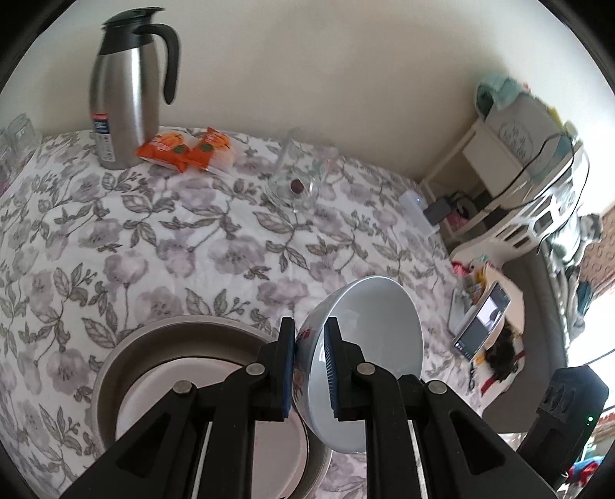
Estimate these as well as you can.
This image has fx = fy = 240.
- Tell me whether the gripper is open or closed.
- The gripper is closed on the rim of a white bowl.
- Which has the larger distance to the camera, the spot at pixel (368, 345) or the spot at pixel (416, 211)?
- the spot at pixel (416, 211)
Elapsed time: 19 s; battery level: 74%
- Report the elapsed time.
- The elapsed time is 19 s.
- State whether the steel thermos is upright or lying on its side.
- Standing upright
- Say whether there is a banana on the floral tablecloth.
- No, there is no banana on the tablecloth.
